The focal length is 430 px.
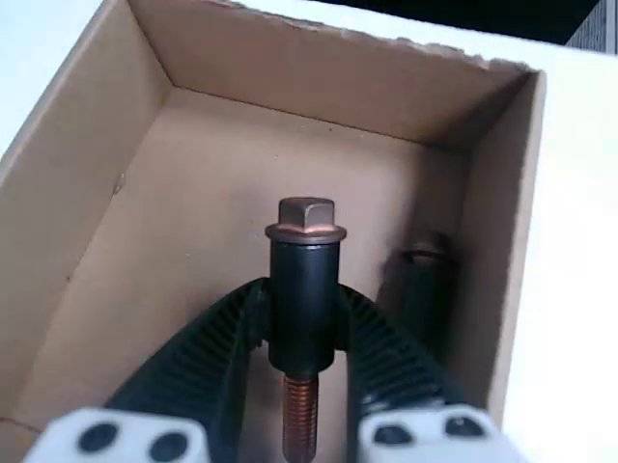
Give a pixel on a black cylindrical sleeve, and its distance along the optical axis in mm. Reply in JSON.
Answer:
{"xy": [302, 289], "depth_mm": 119}

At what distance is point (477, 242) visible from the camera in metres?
0.155

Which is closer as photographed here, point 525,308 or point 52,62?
point 525,308

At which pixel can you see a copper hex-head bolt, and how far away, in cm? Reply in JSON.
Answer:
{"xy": [306, 218], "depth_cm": 11.7}

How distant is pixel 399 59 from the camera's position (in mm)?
156

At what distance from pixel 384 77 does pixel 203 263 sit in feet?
0.336

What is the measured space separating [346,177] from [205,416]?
0.128 metres

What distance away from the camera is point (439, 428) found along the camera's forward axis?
7.7 centimetres

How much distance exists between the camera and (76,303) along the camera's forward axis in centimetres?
17.3

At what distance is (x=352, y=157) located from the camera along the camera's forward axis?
0.193 m

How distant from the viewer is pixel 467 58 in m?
0.151

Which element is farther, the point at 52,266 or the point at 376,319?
the point at 52,266

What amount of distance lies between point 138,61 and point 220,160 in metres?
0.054

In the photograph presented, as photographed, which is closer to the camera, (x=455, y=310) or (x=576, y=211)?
(x=455, y=310)

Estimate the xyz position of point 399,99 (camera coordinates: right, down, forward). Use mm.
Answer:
(33, -53, 175)

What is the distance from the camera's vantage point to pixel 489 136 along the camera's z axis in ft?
0.577

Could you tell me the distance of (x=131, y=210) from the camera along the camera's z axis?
189 millimetres

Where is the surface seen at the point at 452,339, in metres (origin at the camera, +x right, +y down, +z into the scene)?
(0.046, 0.037, 0.151)

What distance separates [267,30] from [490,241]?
109 millimetres
